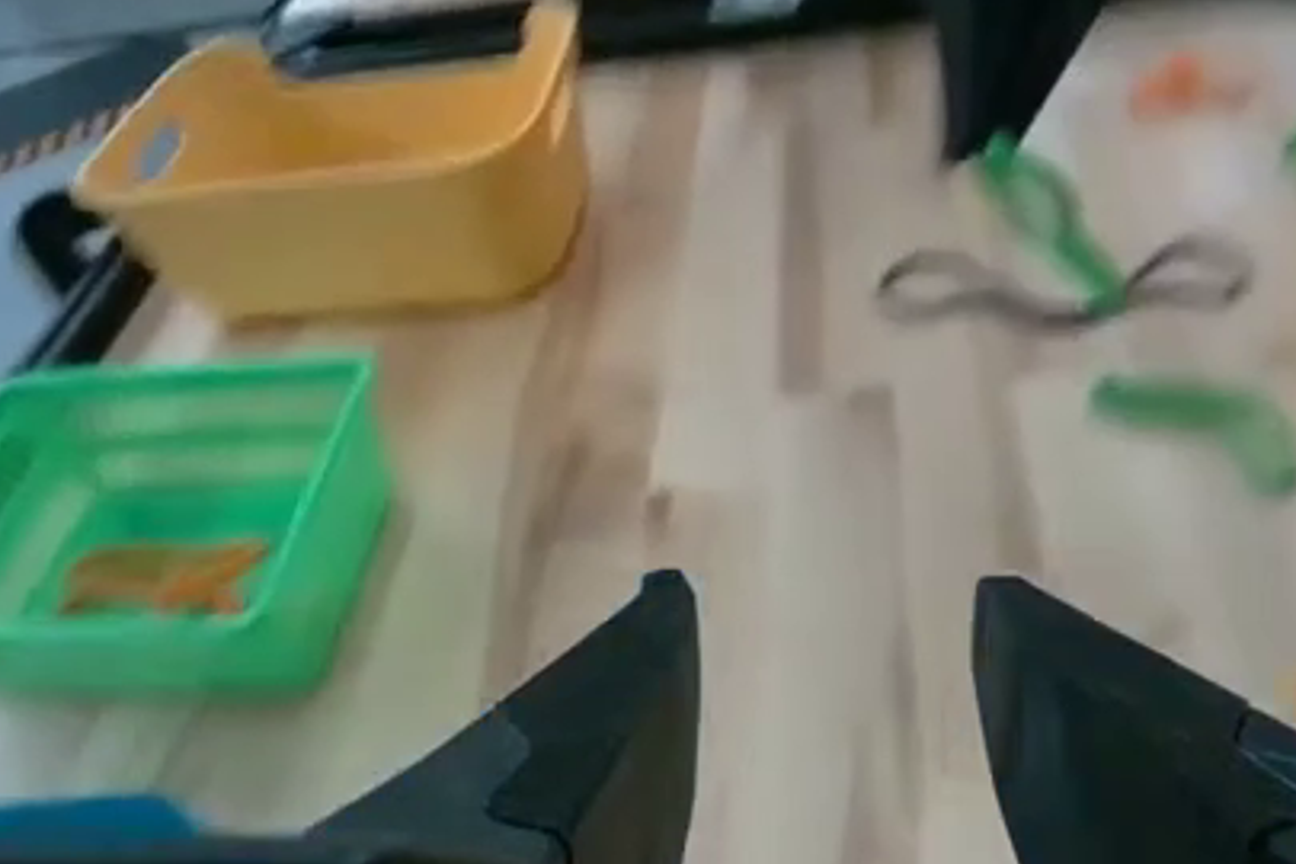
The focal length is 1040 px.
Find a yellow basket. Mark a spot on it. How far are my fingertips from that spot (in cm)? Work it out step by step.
Where the fingertips would meet: at (841, 620), depth ≈ 11.0 cm
Yellow basket: at (385, 190), depth ≈ 40.0 cm
Ahead = object depth − fingertip depth = 40.0 − 11.0 = 29.0 cm
Right of the fingertips ≈ -14.9 cm
Down from the fingertips ≈ -11.5 cm
Total distance = √(ahead² + right² + down²) = √(29.0² + (-14.9)² + (-11.5)²) = 34.6 cm
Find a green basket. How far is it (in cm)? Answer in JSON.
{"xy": [200, 456], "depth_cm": 39.0}
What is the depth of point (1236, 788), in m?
0.063
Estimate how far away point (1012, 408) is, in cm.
37.3
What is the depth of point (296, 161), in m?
0.537
